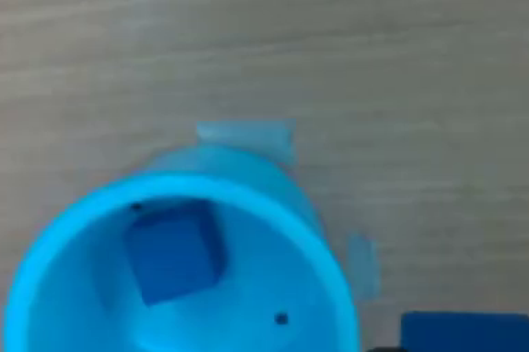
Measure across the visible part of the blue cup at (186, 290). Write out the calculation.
Real size ~ 9.5 cm
Opposite edges: (11, 290), (349, 290)
Apparent size = 349 - 11 = 338 px
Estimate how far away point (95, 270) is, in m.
0.295
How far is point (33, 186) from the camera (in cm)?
30.6
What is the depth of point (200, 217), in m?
0.288
